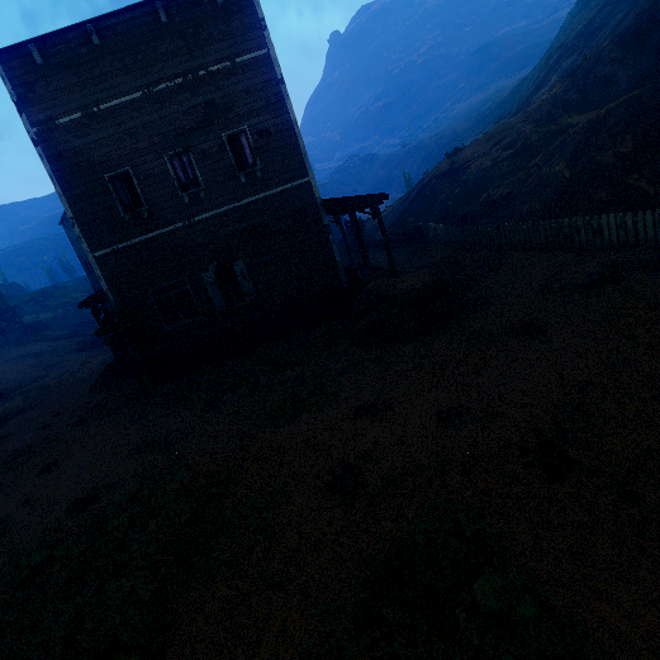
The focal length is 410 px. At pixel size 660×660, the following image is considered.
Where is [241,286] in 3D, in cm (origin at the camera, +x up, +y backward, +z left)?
(153, -1422, 319)

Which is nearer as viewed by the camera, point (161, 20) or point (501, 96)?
point (161, 20)

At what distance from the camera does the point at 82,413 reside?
1421 centimetres

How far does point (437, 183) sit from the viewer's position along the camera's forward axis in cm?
3001

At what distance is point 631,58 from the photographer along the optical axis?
2254 centimetres

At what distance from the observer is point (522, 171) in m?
22.3

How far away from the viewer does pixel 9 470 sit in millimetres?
11073

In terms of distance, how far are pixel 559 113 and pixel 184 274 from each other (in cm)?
2562

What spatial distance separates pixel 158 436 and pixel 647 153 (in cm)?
1653

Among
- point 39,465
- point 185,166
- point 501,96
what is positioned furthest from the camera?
point 501,96

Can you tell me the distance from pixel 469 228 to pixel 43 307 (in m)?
57.6

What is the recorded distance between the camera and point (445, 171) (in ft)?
99.5

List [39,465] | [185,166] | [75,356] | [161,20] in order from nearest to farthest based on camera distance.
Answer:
[39,465] → [161,20] → [185,166] → [75,356]

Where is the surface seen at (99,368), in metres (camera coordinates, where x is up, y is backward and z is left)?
(-2.16, -22.13, 13.21)

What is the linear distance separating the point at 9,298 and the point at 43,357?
35.7 meters

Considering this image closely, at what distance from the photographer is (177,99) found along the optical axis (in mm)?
12698

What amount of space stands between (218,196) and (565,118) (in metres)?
20.5

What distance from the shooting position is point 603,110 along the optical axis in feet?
58.0

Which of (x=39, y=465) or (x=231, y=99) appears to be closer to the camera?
(x=39, y=465)

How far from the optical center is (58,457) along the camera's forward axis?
10850 mm

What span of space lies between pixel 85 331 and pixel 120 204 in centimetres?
3621

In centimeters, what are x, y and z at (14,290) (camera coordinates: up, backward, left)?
(614, -5948, 4903)

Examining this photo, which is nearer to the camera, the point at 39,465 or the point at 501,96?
the point at 39,465
